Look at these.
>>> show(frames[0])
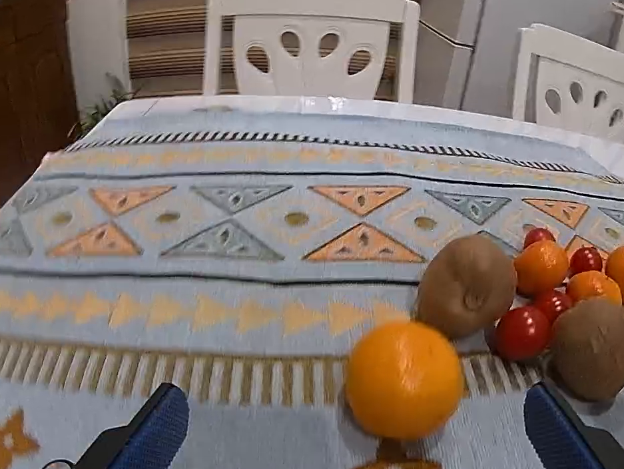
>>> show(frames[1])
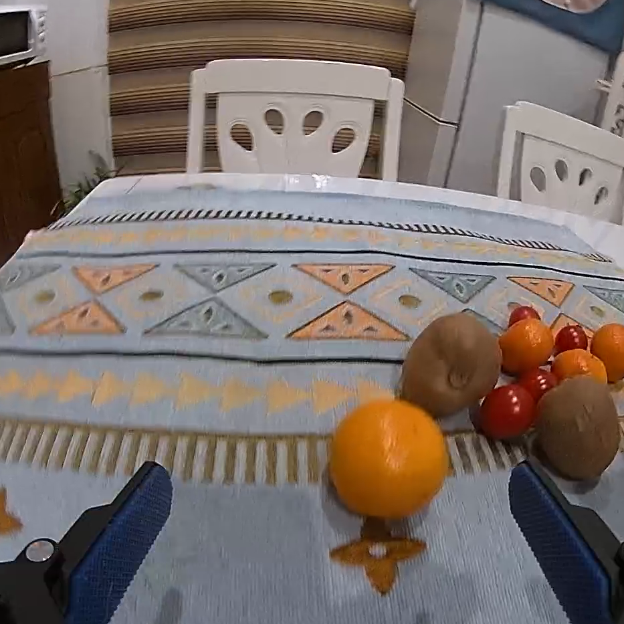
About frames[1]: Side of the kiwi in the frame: right.
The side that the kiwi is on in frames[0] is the right.
